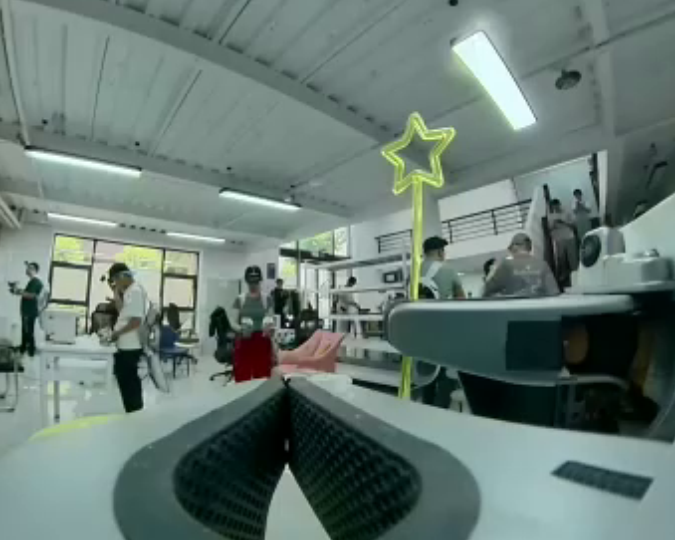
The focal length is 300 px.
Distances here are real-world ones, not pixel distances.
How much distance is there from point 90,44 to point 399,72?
252.7 centimetres

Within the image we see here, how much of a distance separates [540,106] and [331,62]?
2.319 metres

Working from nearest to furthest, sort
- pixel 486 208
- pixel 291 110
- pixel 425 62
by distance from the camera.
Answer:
1. pixel 425 62
2. pixel 291 110
3. pixel 486 208

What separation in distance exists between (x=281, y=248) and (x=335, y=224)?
50.70 inches

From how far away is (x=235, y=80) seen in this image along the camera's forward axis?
6.174ft

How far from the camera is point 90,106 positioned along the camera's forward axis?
205.8 centimetres

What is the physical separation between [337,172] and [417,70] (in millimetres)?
2039

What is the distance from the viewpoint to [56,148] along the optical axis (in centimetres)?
234.7

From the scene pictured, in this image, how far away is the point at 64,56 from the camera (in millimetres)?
1408

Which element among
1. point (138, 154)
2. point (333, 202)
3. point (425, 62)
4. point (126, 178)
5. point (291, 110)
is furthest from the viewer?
point (333, 202)

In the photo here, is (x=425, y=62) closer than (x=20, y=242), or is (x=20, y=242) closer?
(x=425, y=62)

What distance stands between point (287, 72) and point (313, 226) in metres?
3.963

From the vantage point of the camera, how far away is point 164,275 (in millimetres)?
5673

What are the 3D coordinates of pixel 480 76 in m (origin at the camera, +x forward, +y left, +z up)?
(1.724, -1.008, 1.249)

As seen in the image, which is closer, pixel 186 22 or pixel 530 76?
pixel 186 22

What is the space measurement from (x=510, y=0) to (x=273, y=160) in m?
3.053

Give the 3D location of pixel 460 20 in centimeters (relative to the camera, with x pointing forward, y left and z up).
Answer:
(170.2, -96.3, 172.9)

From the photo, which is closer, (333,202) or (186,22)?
(186,22)

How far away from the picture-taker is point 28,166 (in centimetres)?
280.0

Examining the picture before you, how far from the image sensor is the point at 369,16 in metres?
1.663

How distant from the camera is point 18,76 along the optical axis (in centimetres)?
138.7

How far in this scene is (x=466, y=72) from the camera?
2.256 metres

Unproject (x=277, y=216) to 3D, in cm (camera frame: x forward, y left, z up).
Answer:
(569.2, 115.1, 104.5)
